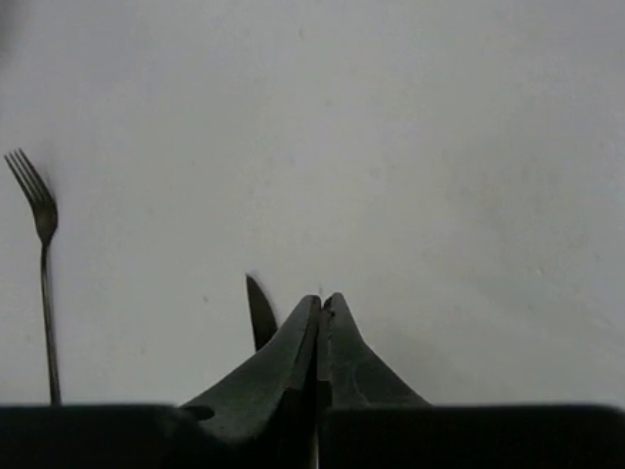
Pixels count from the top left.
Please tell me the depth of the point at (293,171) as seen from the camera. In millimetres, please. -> Somewhere near 277 mm.
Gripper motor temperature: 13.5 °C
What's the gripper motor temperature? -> 13.5 °C
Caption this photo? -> A gripper hovers over a pale surface with a fork and a partly hidden knife.
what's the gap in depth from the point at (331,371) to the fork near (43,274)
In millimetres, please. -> Approximately 291 mm.
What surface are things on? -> A plain, whitish surface
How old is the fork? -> I can't tell the fork's age from a photo.
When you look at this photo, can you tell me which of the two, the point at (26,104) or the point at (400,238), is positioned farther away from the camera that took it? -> I think the point at (26,104).
